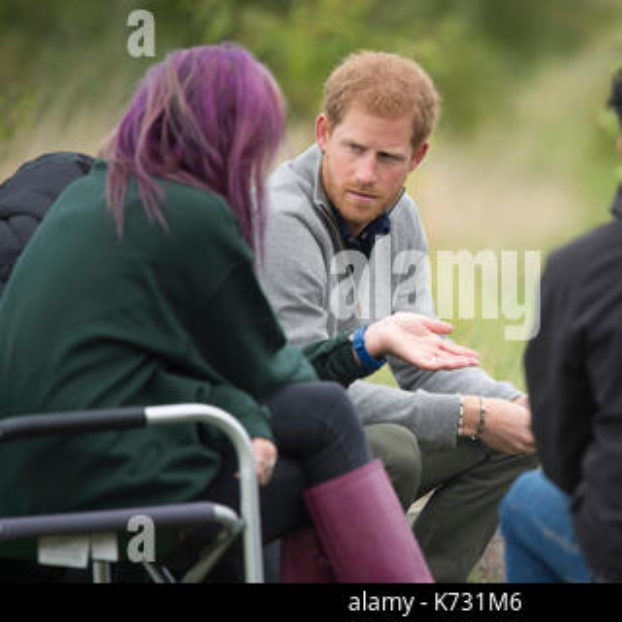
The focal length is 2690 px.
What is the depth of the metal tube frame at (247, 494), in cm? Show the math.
Edges: (203, 404), (246, 581)
Actual span ~ 33.3 cm
Span in pixels = sqrt((246 - 203)**2 + (581 - 404)**2) = 182 px
Distance from the camera = focal length * actual span / span in pixels = 2690 * 33.3 / 182 = 492.2 cm
